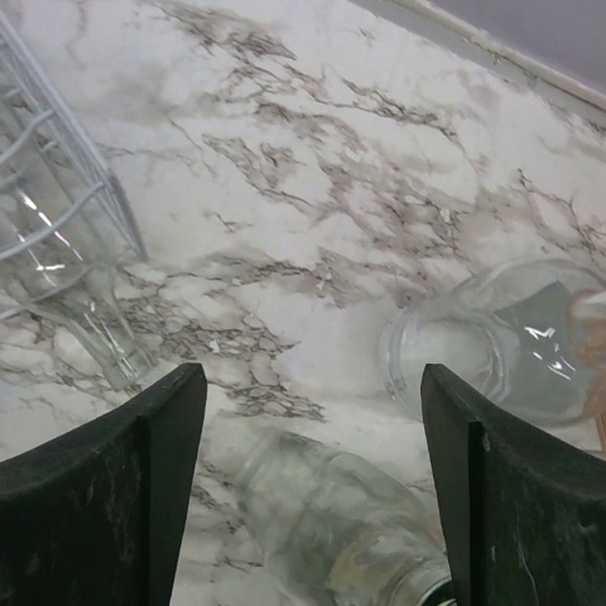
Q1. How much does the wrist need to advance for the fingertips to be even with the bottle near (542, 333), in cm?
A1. 7.4

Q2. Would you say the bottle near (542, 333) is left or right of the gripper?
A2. right

